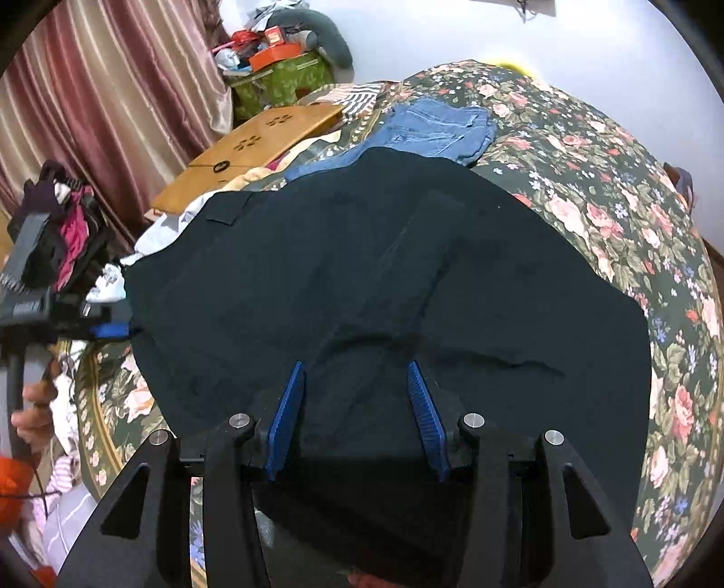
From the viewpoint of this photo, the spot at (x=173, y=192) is 567 millimetres away.
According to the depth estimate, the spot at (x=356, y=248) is 157 millimetres from the camera.
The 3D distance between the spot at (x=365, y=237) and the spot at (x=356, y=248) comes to 10 millimetres.
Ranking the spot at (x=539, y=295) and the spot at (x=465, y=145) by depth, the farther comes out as the spot at (x=465, y=145).
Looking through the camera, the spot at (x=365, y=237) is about 160 millimetres away.
